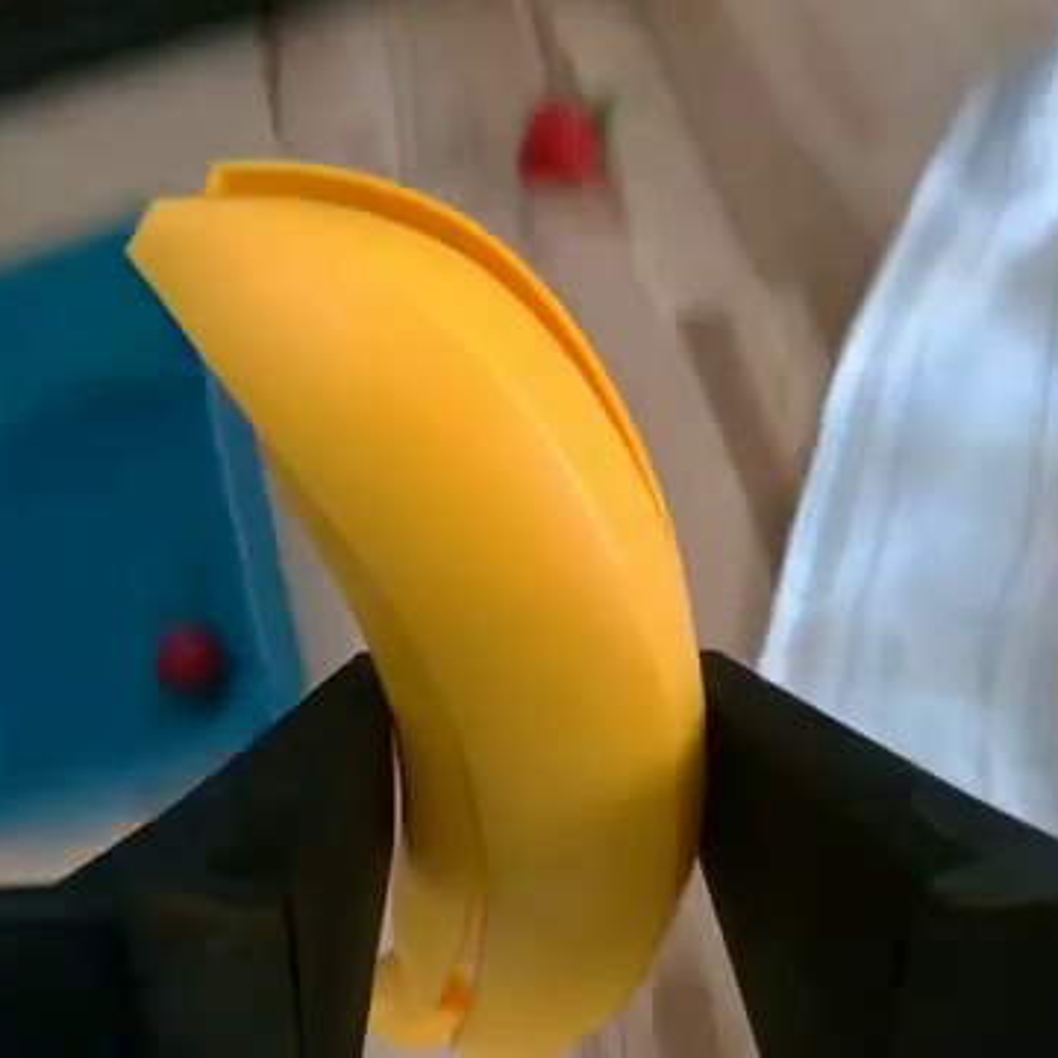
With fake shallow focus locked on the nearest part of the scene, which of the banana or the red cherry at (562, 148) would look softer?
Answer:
the red cherry
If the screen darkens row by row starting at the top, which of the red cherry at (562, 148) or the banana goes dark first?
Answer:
the red cherry
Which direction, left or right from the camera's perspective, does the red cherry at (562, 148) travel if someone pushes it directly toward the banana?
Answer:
left
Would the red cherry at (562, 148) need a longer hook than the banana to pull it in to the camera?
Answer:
yes
